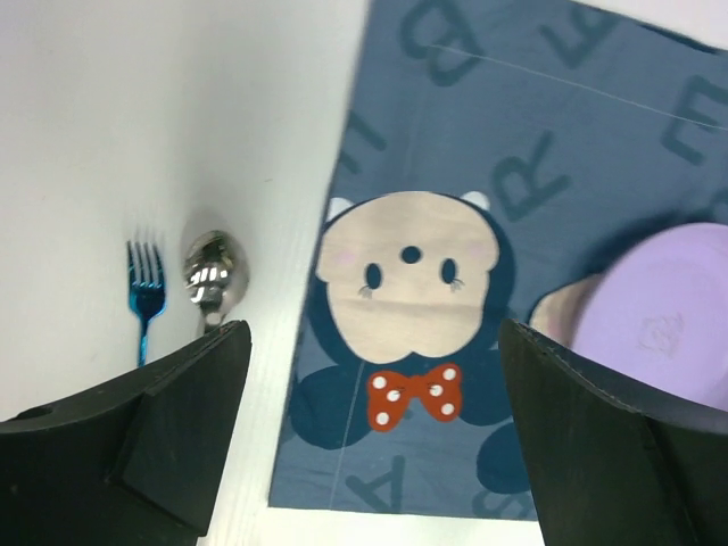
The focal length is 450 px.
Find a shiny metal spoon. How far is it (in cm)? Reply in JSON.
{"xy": [216, 264], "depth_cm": 28.0}
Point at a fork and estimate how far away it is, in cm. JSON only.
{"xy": [148, 298], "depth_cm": 29.7}
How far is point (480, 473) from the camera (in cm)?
37.6
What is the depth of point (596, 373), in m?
0.095
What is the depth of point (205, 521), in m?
0.112
